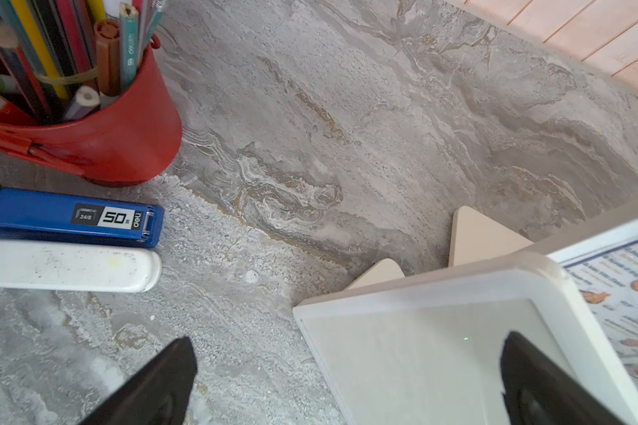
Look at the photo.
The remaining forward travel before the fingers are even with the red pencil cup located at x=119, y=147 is 12 cm.
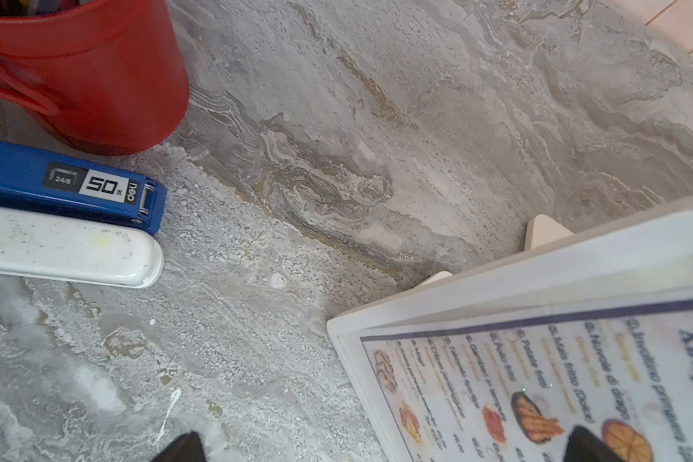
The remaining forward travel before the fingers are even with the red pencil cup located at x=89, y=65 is 11 cm.
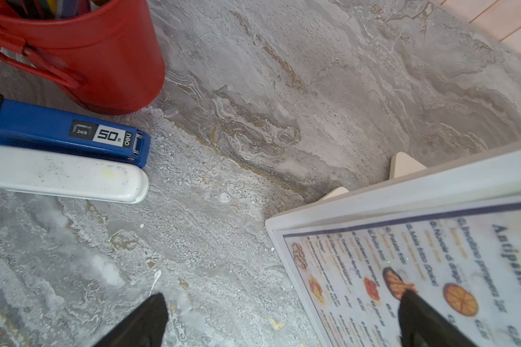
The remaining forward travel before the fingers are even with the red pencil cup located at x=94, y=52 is 10 cm.
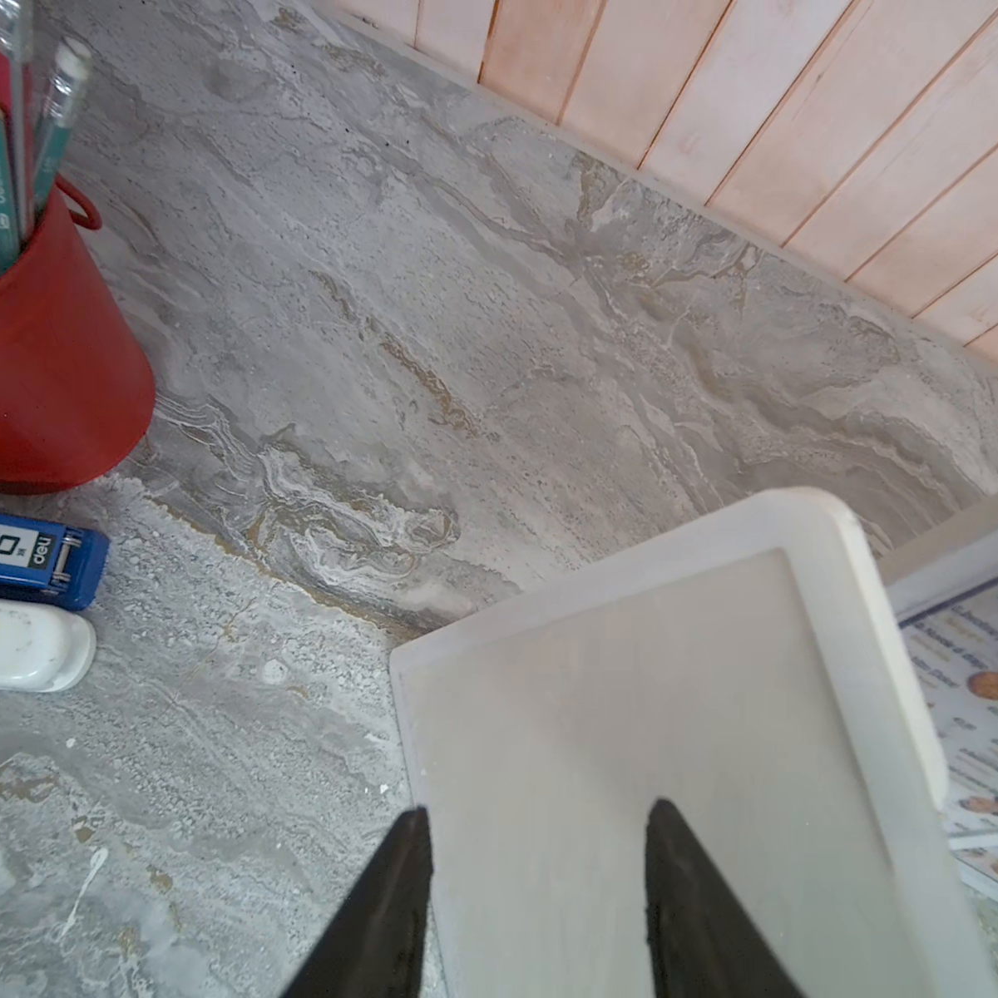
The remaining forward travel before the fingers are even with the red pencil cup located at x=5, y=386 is 12 cm.
